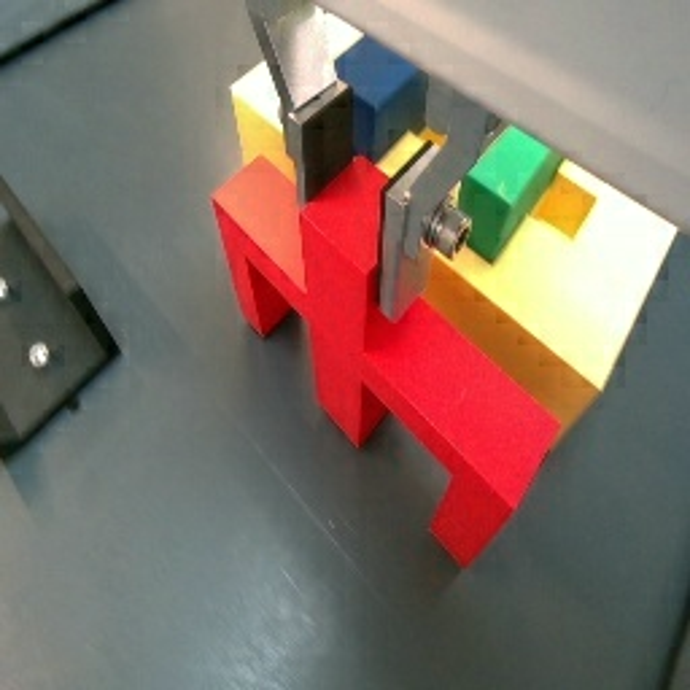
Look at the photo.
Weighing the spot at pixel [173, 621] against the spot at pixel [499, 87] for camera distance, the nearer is the spot at pixel [499, 87].
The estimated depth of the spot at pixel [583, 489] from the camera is 8.2 in.
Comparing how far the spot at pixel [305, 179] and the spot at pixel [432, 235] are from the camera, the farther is the spot at pixel [305, 179].
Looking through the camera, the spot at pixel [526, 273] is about 7.6 in away.
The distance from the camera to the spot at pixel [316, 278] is 6.4 in.
